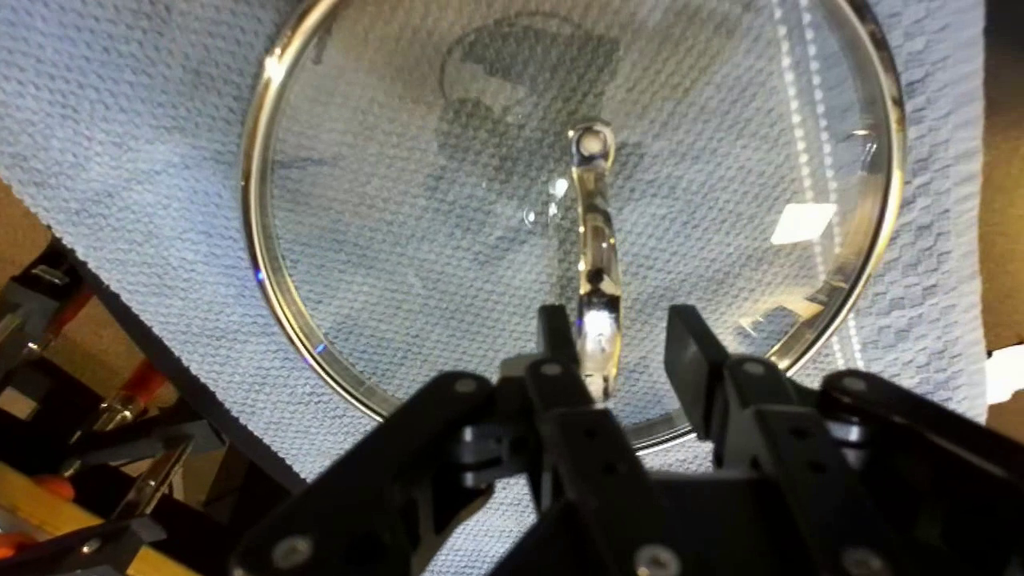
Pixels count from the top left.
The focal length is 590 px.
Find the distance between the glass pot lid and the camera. approximately 222 millimetres
